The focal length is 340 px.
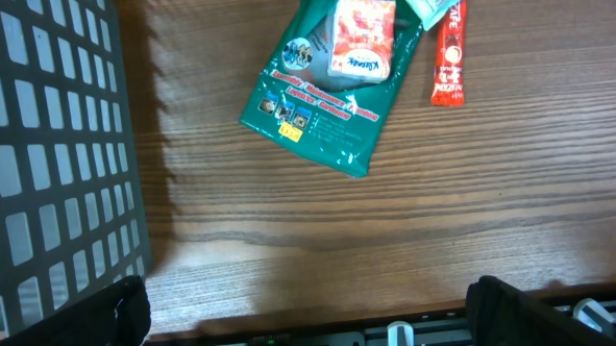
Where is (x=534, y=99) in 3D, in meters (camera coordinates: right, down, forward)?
(0.240, -0.078, 0.352)

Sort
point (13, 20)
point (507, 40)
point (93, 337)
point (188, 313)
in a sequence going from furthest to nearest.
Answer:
point (188, 313) > point (507, 40) > point (13, 20) > point (93, 337)

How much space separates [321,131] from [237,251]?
0.526 feet

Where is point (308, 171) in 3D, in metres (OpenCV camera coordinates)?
(0.000, -0.002, 0.362)

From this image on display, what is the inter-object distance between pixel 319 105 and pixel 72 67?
0.201 meters

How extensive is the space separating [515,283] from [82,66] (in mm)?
466

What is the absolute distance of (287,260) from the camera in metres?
0.372

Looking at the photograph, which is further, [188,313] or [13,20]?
[188,313]

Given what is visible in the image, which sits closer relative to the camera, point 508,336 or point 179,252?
point 508,336

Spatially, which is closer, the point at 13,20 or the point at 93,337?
the point at 93,337

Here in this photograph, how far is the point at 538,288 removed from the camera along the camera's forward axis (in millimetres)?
373

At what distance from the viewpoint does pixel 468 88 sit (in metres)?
0.352

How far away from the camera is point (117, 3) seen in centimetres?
34.6

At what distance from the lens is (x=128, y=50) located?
0.350m

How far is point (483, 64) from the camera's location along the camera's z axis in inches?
13.75

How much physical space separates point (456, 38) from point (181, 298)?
1.317 ft

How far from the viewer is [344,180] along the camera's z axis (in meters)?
0.363

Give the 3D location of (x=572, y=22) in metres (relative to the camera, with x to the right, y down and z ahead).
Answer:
(0.275, -0.156, 0.344)

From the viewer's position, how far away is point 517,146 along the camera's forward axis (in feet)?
1.172

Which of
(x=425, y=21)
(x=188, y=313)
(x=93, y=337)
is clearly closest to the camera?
(x=93, y=337)

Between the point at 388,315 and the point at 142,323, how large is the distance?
0.337m

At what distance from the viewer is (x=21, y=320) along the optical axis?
17.1 centimetres

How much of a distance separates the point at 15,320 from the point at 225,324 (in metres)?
0.241
